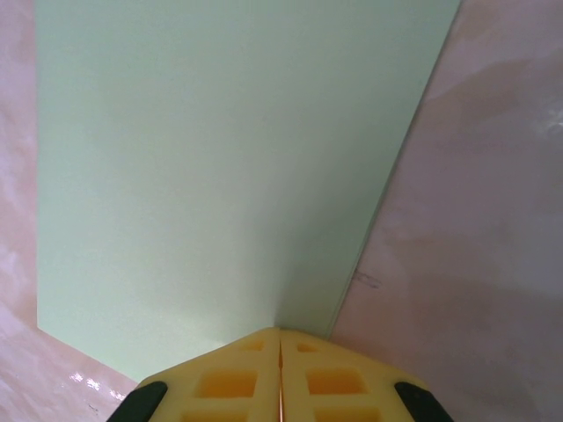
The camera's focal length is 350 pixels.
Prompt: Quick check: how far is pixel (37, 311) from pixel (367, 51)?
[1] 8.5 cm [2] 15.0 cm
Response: 2

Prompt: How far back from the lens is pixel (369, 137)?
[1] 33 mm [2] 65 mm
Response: 2

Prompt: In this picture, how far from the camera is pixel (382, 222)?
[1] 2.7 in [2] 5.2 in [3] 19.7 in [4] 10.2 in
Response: 1

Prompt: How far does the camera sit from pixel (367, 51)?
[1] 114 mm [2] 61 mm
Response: 2

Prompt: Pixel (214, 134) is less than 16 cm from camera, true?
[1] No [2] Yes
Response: 2

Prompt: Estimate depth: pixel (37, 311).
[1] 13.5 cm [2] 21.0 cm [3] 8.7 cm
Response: 1

